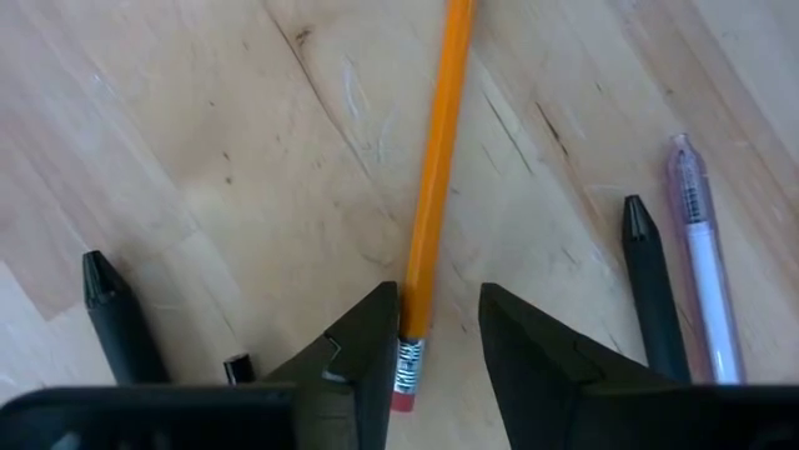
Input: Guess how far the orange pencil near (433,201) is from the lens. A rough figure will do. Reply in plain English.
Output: The orange pencil near (433,201) sits 11 cm from the camera.
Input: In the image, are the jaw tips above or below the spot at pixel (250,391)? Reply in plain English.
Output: The jaw tips appear above the spot at pixel (250,391) in the image.
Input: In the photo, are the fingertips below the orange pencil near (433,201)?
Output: Yes.
